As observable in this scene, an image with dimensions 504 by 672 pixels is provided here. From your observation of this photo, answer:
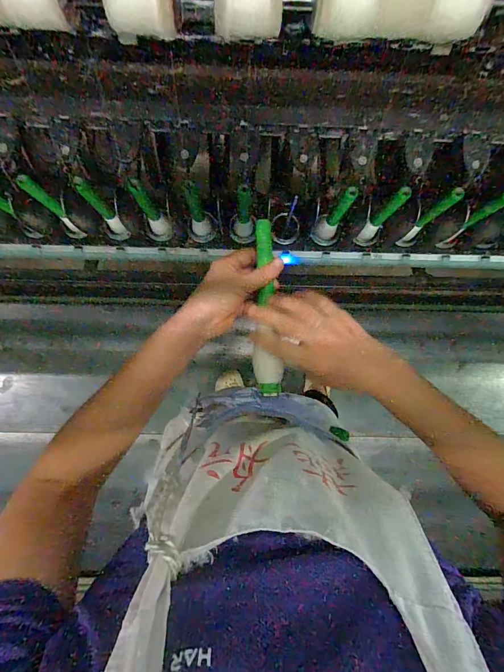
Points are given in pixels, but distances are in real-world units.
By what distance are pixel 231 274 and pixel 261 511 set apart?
22.7 cm

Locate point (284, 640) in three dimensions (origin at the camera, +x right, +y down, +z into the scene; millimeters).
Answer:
(19, 177, 206)

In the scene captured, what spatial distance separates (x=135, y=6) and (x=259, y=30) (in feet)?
0.263

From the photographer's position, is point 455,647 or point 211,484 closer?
point 455,647

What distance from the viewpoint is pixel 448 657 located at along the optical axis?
0.188 m

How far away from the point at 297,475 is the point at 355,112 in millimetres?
414

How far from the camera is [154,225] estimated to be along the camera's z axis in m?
0.576

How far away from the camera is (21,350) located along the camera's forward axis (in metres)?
1.266

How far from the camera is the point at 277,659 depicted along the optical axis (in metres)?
0.200

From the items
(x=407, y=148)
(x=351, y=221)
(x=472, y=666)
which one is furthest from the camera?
(x=351, y=221)

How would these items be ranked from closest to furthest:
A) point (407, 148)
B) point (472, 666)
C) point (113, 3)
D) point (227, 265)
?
point (472, 666) < point (113, 3) < point (227, 265) < point (407, 148)

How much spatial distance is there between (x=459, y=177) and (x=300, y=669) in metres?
0.517

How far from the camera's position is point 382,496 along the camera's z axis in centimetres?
31.2

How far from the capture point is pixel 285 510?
0.837 feet

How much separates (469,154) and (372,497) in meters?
0.408

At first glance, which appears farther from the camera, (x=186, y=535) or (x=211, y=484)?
(x=211, y=484)

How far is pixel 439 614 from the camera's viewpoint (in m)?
0.210

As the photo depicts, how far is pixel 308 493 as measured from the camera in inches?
11.01

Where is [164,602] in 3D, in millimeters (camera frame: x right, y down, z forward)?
(-51, 154, 204)

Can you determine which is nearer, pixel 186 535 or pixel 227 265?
pixel 186 535

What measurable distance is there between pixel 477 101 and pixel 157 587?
53.8 cm

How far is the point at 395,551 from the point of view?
24.6 centimetres

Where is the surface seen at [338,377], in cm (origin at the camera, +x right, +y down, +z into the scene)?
(9.4, 4.6, 38.9)
